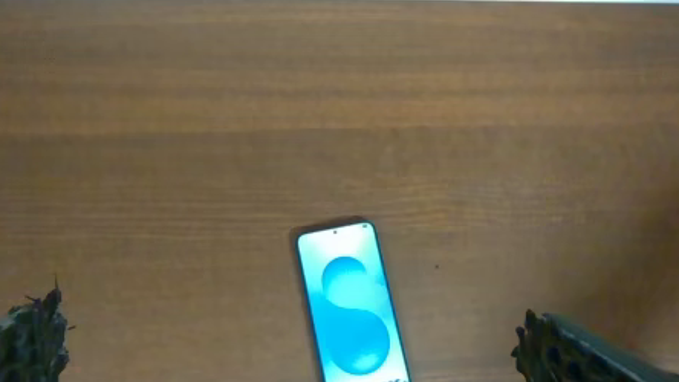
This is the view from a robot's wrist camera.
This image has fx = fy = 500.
Input: Give the horizontal offset in the image from the fingertips to the phone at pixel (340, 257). Give it in millimetres.
Output: Something like 35 millimetres right.
Input: how far in front of the tool tip is the phone, along the approach
Give it in millimetres.
Output: 301 millimetres more.
